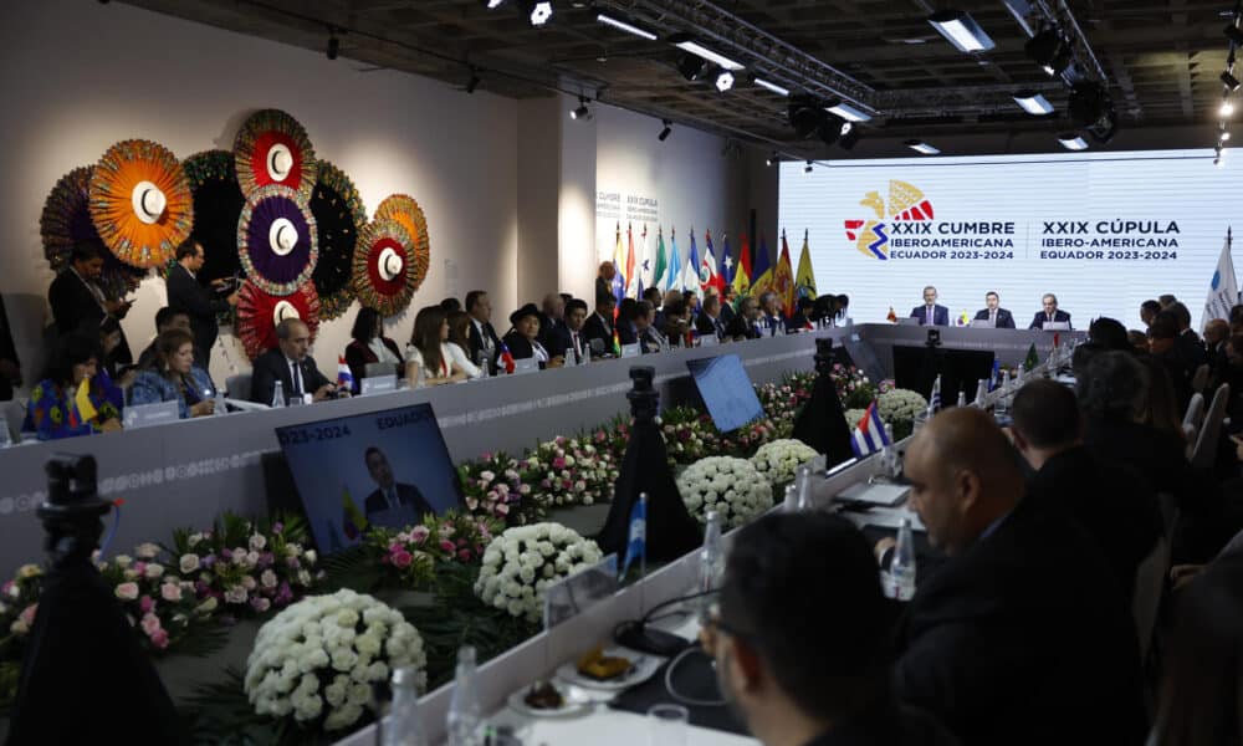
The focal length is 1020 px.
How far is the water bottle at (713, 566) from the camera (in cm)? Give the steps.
Edge pixels: (706, 513), (706, 610)
Physical size ≈ 23.1 cm
Size in the image = 610 − 513 = 97 px
Depth = focal length × physical size ÷ size in the image = 1020 × 23.1 ÷ 97 = 242.9 cm
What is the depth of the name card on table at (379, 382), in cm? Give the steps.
Edge pixels: (359, 385), (398, 383)
Physical size ≈ 17.5 cm
Size in the image = √((398 − 359)² + (385 − 383)²) = 39 px
Depth = focal length × physical size ÷ size in the image = 1020 × 17.5 ÷ 39 = 457.7 cm
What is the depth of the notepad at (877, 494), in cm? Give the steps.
Edge pixels: (840, 493), (907, 496)
Physical size ≈ 24.1 cm
Size in the image = √((907 − 840)² + (496 − 493)²) = 67 px
Depth = focal length × physical size ÷ size in the image = 1020 × 24.1 ÷ 67 = 366.9 cm
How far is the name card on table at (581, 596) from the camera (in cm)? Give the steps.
Edge pixels: (543, 610), (617, 572)
Physical size ≈ 17.3 cm
Size in the image = √((617 − 543)² + (610 − 572)²) = 83 px
Depth = focal length × physical size ÷ size in the image = 1020 × 17.3 ÷ 83 = 212.6 cm
